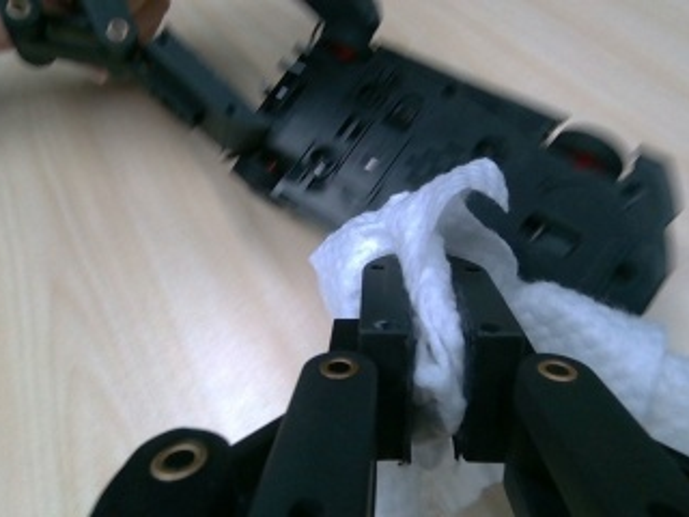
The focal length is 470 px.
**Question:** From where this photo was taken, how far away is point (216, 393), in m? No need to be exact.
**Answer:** Roughly 0.15 m.

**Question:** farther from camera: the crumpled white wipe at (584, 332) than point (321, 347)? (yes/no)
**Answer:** no

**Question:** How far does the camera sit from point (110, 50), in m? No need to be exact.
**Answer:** It's 0.14 m away.

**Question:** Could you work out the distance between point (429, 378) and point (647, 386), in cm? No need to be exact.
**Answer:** It's about 4 cm.

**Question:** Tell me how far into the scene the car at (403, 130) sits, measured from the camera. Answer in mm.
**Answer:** About 150 mm from the camera.

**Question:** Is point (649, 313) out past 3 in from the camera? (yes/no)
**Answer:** yes

